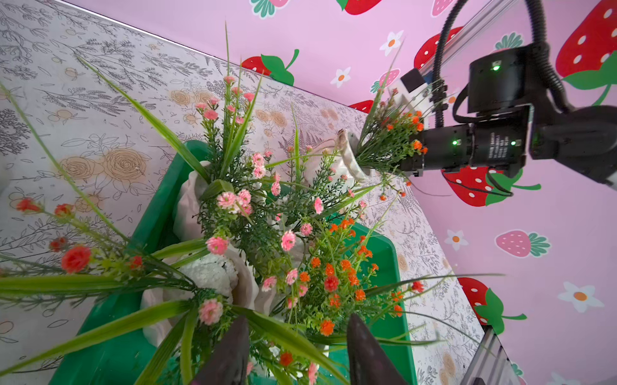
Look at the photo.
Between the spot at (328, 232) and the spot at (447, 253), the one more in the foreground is the spot at (328, 232).
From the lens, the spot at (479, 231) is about 24.4 inches away.
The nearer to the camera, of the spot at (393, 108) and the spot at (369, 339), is the spot at (369, 339).
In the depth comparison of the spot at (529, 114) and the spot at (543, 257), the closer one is the spot at (529, 114).
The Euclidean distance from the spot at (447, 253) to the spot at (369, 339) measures 29.5 inches.
